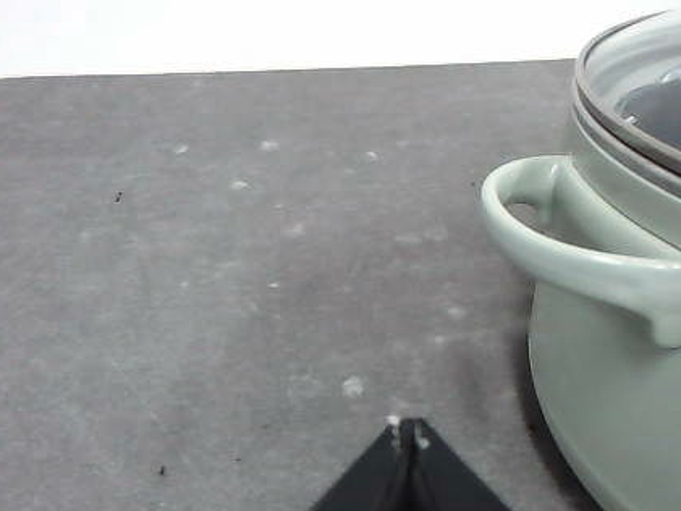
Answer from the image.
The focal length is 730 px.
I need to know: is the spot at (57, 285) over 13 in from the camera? yes
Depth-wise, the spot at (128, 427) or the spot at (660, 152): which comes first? Of the spot at (128, 427) and the spot at (660, 152), the lower depth value goes to the spot at (660, 152).
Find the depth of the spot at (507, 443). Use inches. The spot at (507, 443) is at a depth of 11.4 in.
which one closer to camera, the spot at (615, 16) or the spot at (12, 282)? Looking at the spot at (615, 16) and the spot at (12, 282), what sits nearer the lens is the spot at (12, 282).
